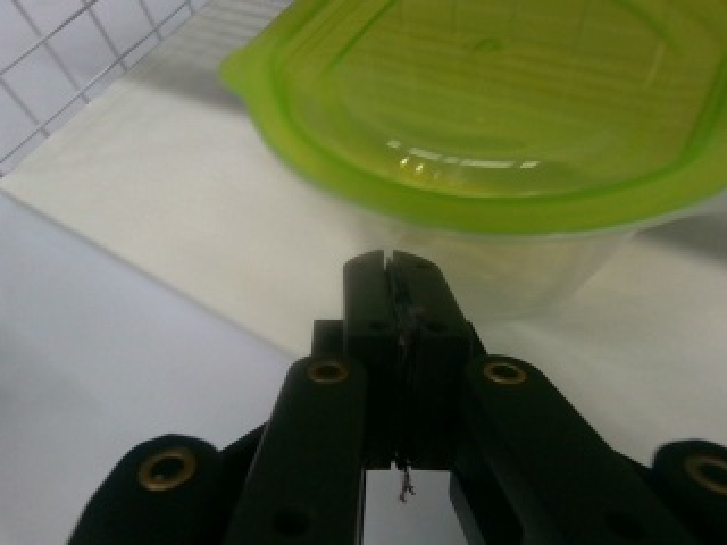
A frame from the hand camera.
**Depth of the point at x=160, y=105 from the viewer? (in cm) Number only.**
21.2

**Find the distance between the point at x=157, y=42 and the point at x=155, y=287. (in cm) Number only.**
14.3

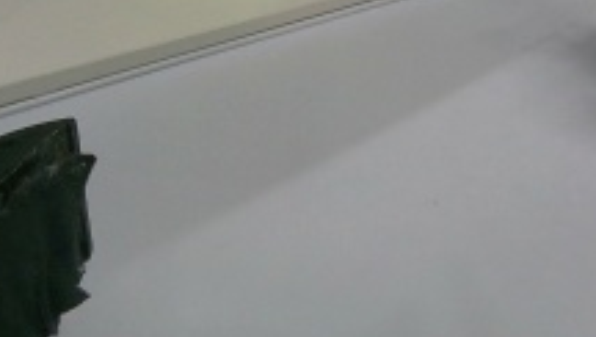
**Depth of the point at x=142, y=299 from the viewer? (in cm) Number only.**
18.5

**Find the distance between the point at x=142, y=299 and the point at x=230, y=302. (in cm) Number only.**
2.7

